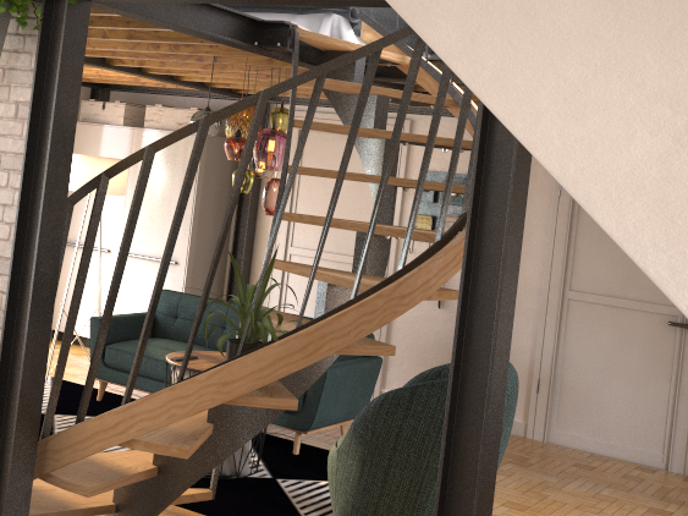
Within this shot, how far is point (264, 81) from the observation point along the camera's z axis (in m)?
7.90

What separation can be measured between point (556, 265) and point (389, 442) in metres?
3.44

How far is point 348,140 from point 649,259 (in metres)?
3.06

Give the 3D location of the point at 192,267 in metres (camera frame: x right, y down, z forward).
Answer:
(-1.29, 0.07, 9.22)

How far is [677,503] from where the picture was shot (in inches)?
274

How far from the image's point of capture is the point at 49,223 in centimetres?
424

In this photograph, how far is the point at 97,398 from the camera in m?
7.86

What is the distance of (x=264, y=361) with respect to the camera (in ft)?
13.8

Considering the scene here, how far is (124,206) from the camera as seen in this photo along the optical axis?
31.1 ft

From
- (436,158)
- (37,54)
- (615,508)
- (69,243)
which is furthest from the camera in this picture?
(69,243)

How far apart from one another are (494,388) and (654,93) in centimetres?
211

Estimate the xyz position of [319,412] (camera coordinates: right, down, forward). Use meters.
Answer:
(-0.15, 0.95, 6.87)

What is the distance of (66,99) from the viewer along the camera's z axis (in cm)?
422

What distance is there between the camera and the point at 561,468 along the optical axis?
7465mm

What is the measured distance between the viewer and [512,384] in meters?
5.26

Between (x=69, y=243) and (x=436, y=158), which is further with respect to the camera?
(x=69, y=243)

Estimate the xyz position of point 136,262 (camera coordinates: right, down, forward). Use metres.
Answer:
(-1.81, 0.03, 9.42)

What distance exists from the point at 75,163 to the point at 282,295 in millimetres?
2217

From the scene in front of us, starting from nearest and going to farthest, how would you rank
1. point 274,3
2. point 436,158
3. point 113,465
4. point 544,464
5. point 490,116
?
point 490,116 → point 274,3 → point 113,465 → point 544,464 → point 436,158

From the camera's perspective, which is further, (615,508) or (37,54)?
(615,508)

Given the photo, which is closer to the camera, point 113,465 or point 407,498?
point 113,465

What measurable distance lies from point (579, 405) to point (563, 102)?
7029mm

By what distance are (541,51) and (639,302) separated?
22.3 ft
